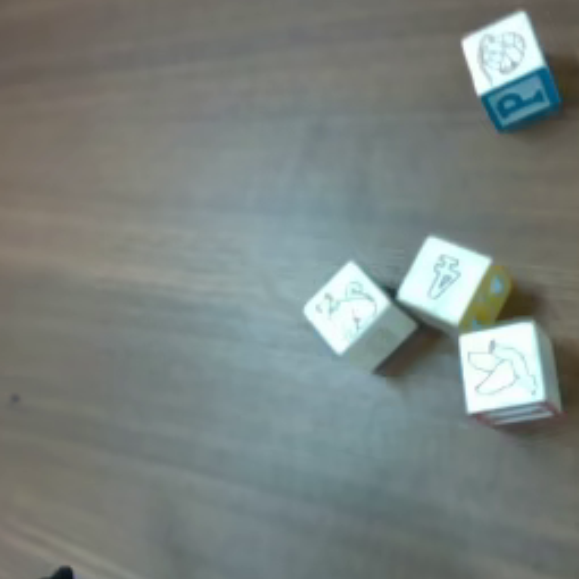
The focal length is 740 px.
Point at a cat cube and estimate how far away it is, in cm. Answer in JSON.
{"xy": [509, 368], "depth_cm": 26.5}
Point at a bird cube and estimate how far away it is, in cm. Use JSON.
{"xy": [514, 82], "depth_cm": 29.7}
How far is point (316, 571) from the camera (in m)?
0.309
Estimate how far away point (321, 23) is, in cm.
38.9
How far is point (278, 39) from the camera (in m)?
0.400
